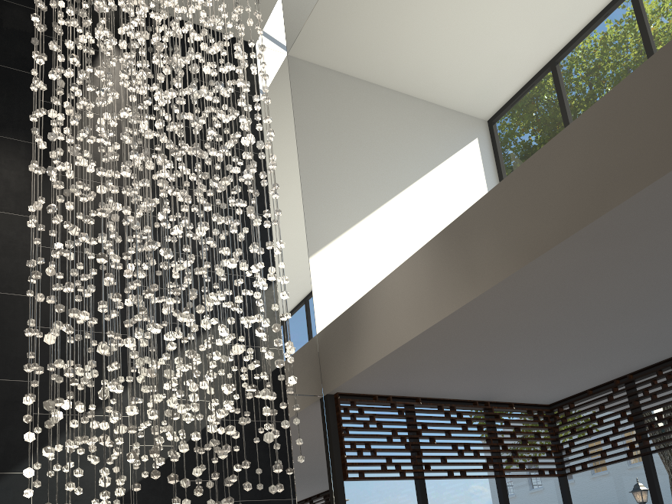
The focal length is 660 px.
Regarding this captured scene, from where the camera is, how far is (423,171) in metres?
6.54

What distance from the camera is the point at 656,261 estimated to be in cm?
336

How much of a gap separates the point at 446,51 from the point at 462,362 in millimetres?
3223

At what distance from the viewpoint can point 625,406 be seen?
519 centimetres

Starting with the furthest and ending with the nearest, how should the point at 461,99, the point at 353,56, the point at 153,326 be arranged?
the point at 461,99
the point at 353,56
the point at 153,326

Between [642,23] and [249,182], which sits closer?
[249,182]

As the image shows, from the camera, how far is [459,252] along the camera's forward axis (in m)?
3.71

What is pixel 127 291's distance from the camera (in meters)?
3.30

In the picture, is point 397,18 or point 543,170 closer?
point 543,170

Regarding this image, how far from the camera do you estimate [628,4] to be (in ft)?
19.9

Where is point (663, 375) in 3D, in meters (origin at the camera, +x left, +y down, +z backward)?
(-2.47, 0.91, -4.89)

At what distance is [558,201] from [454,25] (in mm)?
3531

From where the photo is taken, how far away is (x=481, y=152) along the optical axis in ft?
23.3

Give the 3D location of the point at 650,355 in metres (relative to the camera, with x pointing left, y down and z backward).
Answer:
(-2.30, 0.74, -4.77)

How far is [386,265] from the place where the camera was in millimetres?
5755

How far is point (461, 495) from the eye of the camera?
4985 mm

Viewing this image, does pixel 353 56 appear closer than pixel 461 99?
Yes

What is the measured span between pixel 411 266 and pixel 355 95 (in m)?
2.86

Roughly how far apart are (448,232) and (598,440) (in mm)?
2651

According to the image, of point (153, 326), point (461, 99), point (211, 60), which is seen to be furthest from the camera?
point (461, 99)

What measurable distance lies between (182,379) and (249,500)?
36.5 inches

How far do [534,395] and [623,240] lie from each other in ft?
8.65

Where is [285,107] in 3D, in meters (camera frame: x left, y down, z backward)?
(0.42, -1.18, -6.03)
